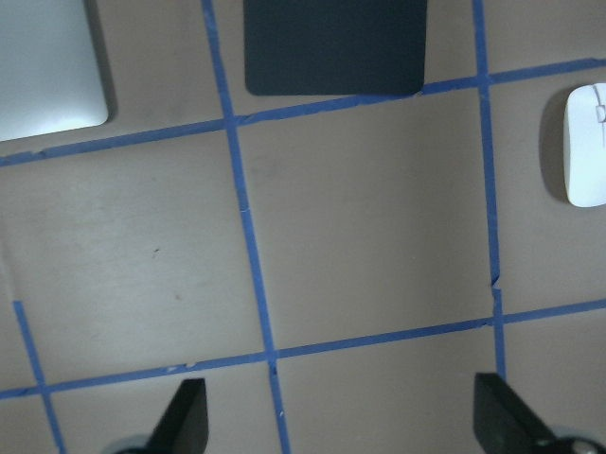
Aligning the claw with the mouse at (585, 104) in the end effector's frame takes 226 millimeters right and 143 millimeters up.
The forward distance from the fingertips along the tool axis to the mouse is 224 millimeters.
